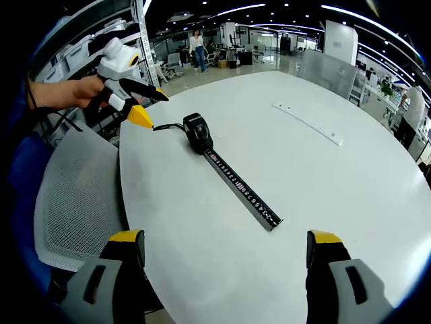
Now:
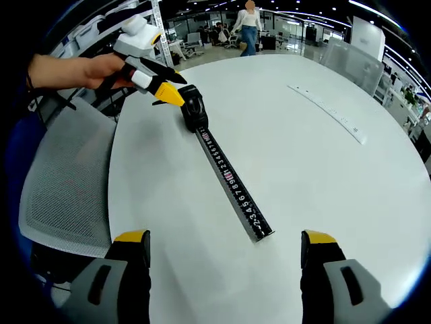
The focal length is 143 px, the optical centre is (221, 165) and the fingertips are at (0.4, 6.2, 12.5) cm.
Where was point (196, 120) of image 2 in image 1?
[203, 144]
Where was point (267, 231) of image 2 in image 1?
[277, 220]
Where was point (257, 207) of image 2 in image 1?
[267, 205]
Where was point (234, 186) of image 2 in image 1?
[246, 193]
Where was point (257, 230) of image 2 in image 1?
[270, 221]
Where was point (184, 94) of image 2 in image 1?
[190, 122]
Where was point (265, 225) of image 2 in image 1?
[275, 217]
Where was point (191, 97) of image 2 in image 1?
[198, 124]
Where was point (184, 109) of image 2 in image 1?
[191, 135]
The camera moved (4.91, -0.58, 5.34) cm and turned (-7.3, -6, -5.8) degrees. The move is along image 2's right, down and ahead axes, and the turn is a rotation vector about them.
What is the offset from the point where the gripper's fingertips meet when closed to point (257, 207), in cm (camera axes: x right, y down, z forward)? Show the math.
In image 1: (267, 205)
Lens distortion: too large to triangulate
Depth by eye: about 17.5 cm
Right of the camera: about 4.7 cm
Down from the camera: about 5.4 cm
From the fingertips = (right, down, depth) - fingertips = (4.7, 5.4, 17.5) - (0.4, 6.2, 12.5) = (4.3, -0.8, 5.0) cm
Is that point where the fingertips would close? no
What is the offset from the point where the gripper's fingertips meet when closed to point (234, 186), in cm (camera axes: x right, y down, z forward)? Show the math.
In image 1: (246, 193)
Lens distortion: small
Without the rotation = (246, 193) rotated by (7.3, 6, 5.8) degrees = (259, 178)
Disparity in x = 259 - 234 = 25 px
Pixels from centre = 259 - 221 = 38 px
Depth = (focal length * move right - pixels from centre * move ahead) / disparity = (143 * 4.91 - 38 * 5.34) / 25 = (702.13 - 202.92) / 25 = 499.21 / 25 = 20.0 cm
Right of the camera = (x - centre x) * depth / focal length = (234 - 221) * 20.0 / 143 = 1.8 cm
Down from the camera = (y - centre y) * depth / focal length = (186 - 165) * 20.0 / 143 = 2.9 cm
From the fingertips = (right, down, depth) - fingertips = (1.8, 2.9, 20.0) - (0.4, 6.2, 12.5) = (1.4, -3.3, 7.5) cm
Is that point where the fingertips would close? no
